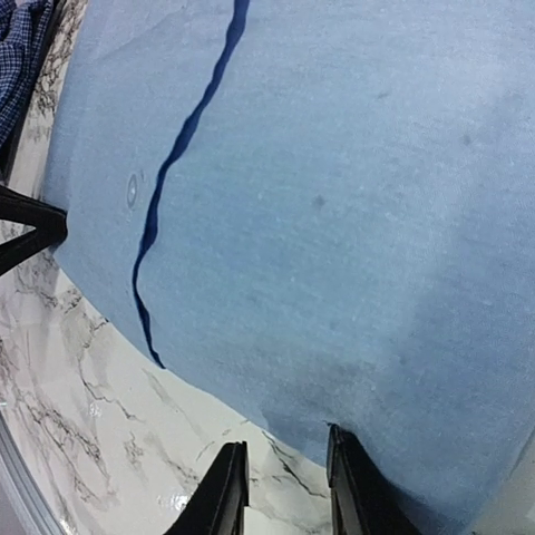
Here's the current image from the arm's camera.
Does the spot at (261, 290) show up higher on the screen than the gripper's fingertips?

yes

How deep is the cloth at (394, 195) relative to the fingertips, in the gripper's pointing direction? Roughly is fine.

roughly 2 centimetres

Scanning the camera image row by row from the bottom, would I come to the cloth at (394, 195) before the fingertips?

no

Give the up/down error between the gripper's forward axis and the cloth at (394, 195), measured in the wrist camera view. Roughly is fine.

6 centimetres up

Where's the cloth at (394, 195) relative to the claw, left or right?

right

